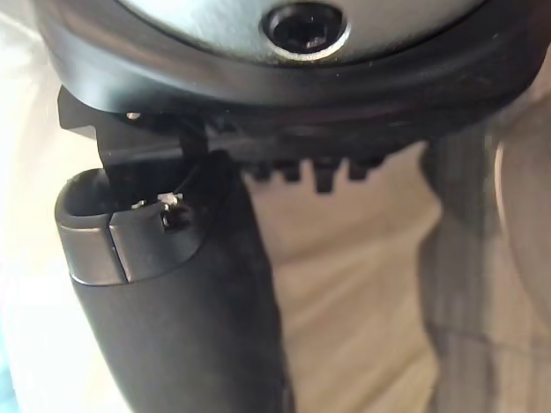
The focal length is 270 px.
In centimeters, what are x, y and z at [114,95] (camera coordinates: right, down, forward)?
(-3.1, -2.2, 5.2)

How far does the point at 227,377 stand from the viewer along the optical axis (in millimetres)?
63

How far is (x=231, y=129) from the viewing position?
0.205ft

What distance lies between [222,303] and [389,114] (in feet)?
0.180

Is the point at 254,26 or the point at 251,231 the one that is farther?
the point at 251,231

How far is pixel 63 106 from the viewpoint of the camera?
0.062m

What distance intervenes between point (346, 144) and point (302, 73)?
25 millimetres

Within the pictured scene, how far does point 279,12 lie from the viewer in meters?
0.043

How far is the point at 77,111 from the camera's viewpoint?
0.061 meters

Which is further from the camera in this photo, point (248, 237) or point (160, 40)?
point (248, 237)

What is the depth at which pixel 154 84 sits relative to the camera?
4.9 centimetres

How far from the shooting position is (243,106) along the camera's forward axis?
0.173 feet

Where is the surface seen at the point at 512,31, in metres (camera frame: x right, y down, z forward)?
(0.040, -0.030, 0.044)

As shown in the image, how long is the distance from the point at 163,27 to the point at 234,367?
7.2 cm

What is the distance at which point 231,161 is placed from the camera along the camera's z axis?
7.2 cm

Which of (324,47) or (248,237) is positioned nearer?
(324,47)

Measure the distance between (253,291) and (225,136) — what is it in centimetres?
4.0

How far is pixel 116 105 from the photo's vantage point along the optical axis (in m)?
0.055

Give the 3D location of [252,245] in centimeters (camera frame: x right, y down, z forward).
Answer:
(-0.6, 1.1, 7.2)
